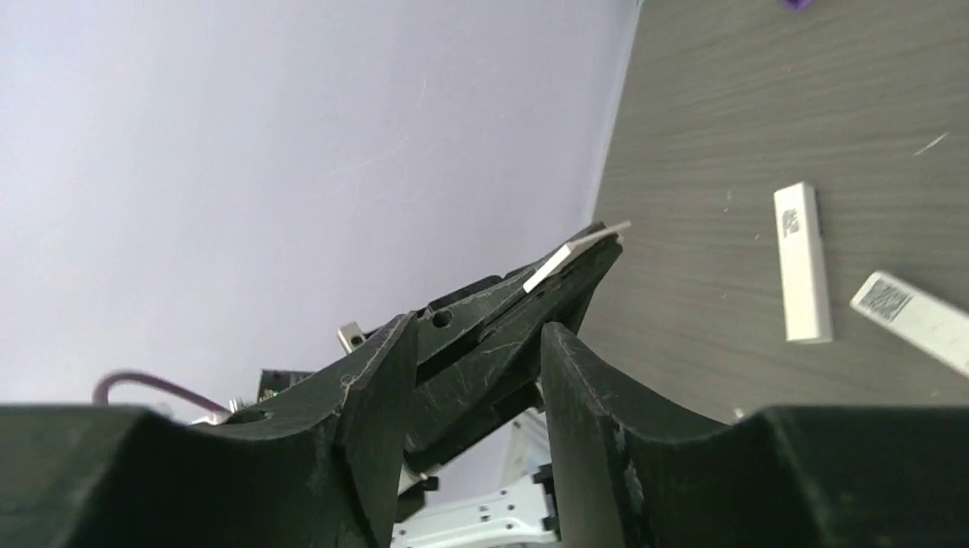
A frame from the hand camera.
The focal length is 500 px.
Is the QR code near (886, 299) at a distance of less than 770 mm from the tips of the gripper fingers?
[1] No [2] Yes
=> [2] Yes
